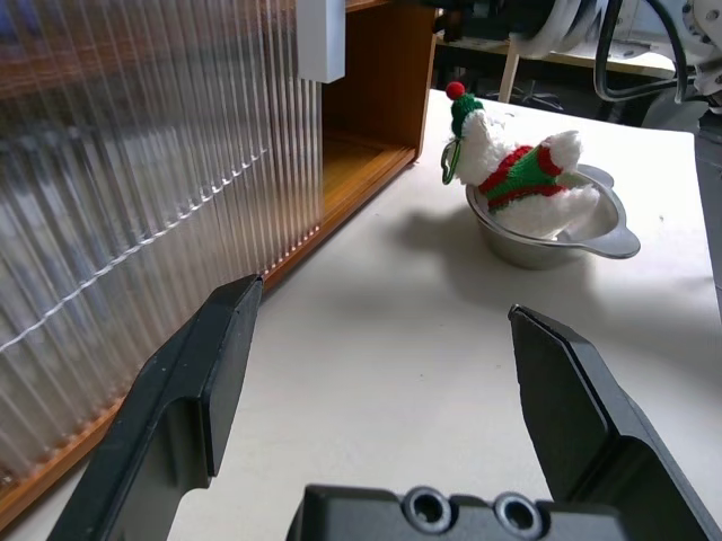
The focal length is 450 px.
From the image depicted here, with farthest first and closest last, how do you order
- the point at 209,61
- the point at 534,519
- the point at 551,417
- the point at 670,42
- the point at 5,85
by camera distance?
the point at 670,42 > the point at 209,61 > the point at 5,85 > the point at 551,417 > the point at 534,519

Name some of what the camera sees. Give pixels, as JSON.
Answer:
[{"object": "metal dish", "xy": [566, 234]}]

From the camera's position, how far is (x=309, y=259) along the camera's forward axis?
320 millimetres

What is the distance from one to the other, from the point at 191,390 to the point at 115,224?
0.129 meters

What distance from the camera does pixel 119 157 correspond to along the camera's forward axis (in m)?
0.163

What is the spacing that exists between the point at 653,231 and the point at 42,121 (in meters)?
0.408

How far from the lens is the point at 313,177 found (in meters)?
0.290

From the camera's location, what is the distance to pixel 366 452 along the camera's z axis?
20.5cm

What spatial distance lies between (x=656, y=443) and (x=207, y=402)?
69 millimetres

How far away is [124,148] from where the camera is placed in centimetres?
16.3

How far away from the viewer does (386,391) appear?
0.233 metres

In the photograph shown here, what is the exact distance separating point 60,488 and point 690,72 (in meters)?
0.397

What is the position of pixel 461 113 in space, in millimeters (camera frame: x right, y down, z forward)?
(73, -116, 321)

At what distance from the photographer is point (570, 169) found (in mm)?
296

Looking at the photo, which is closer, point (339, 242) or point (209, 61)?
point (209, 61)

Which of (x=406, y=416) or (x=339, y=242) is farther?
(x=339, y=242)

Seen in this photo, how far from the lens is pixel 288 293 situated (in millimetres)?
291

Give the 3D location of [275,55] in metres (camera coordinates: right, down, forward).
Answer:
(-0.042, -0.108, 0.219)
